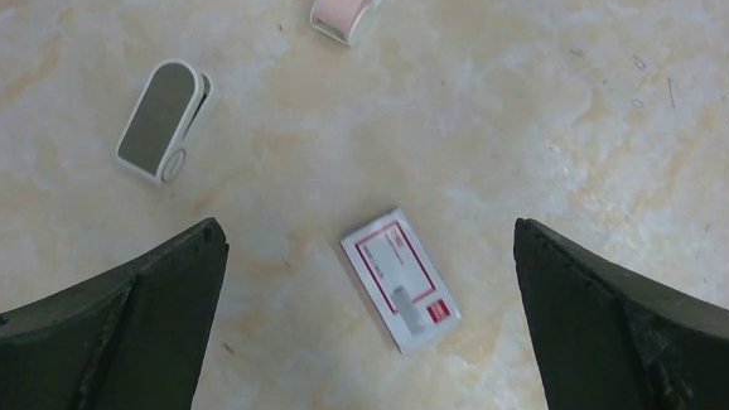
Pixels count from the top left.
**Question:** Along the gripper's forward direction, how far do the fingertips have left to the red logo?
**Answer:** Looks like 3.0 centimeters.

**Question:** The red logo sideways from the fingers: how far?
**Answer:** Approximately 3.6 centimeters to the right.

